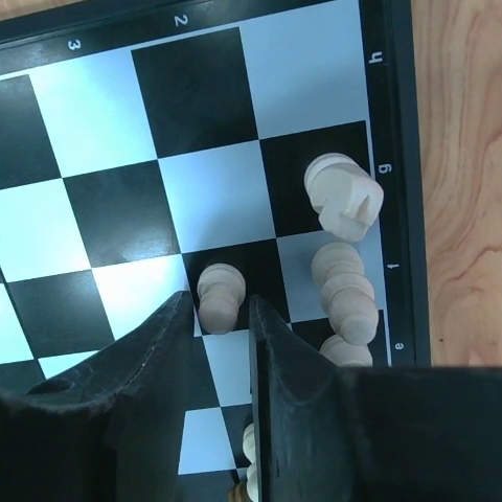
Given the gripper's current pointing direction, how far ahead of the fingertips is the board at [39, 225]?
19 mm

Looking at the gripper, is the board at [39, 225] off to its left or its right?
[A] left [B] right
A

